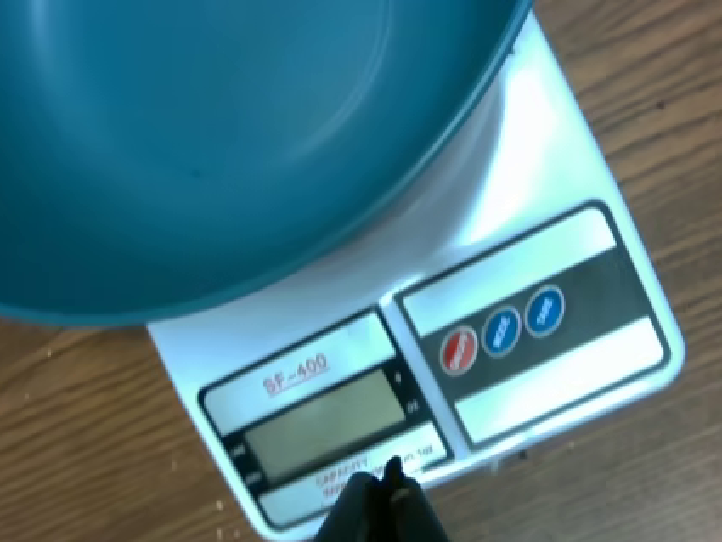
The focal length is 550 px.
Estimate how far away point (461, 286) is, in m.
0.168
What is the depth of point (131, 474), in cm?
20.9
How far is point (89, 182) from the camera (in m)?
0.153
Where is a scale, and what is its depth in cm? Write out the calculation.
Pixel: (478, 328)
Edge pixels: (183, 399), (618, 190)
Span in the image = sqrt((618 - 183)^2 + (399 - 190)^2) = 483 px
True span: about 15.1 cm
Distance from the camera = focal length * true span / span in the image = 550 * 15.1 / 483 = 17.2 cm
